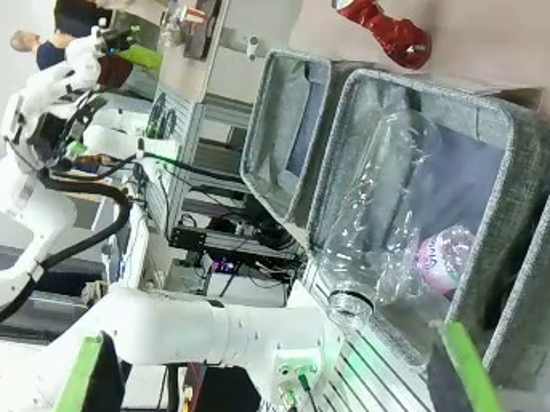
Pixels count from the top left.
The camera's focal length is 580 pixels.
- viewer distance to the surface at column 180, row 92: 253.6 cm
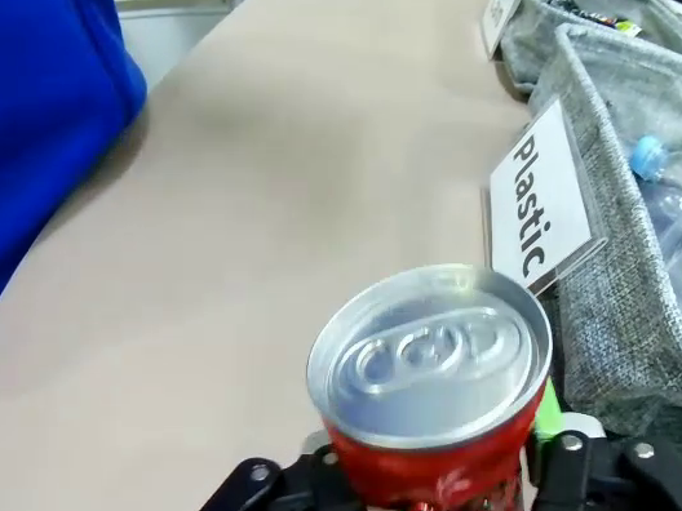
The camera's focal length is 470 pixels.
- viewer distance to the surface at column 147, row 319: 22.8 cm
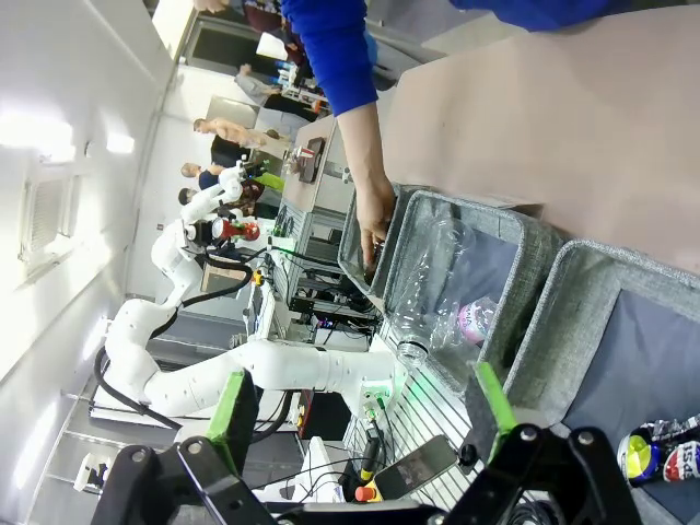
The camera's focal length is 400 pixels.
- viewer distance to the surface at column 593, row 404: 34.5 cm
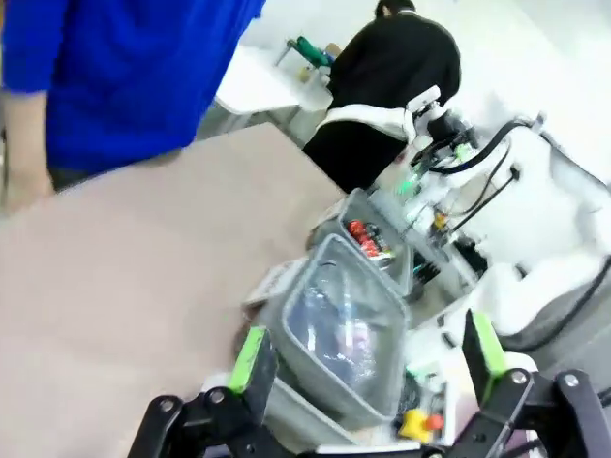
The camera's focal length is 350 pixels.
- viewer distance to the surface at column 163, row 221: 49.3 cm
